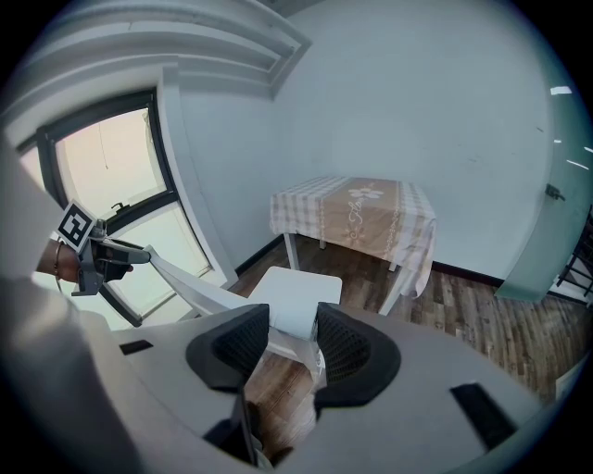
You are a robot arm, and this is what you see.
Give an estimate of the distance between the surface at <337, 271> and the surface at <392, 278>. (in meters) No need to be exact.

About 0.48 meters apart.

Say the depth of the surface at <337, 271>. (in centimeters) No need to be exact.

Depth: 119 centimeters.

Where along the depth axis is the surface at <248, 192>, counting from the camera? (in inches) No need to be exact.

46 inches or so.

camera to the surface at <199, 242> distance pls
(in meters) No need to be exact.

Approximately 1.09 meters.

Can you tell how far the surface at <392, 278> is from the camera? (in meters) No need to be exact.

That's 1.02 meters.

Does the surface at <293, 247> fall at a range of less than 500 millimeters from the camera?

Nope.

